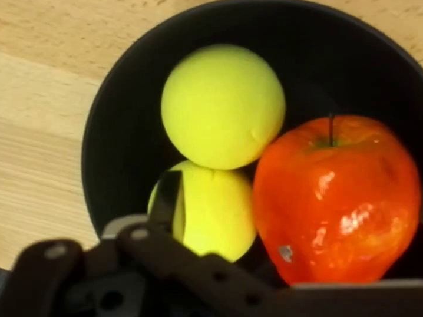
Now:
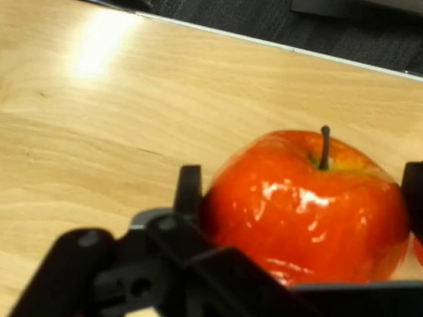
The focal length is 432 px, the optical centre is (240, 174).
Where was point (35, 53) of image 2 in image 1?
out of view
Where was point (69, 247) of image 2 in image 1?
on the gripper
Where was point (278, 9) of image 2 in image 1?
out of view
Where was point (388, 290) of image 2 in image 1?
on the gripper
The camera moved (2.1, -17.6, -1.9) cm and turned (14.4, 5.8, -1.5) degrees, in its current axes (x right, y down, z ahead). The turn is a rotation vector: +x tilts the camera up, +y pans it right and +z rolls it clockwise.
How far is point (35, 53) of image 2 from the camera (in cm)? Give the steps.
In image 1: out of view, so can't triangulate
Depth by eye: about 28.1 cm
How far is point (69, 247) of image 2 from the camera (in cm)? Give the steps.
In image 1: it moves with the camera, so can't triangulate
Depth by eye: about 10.4 cm
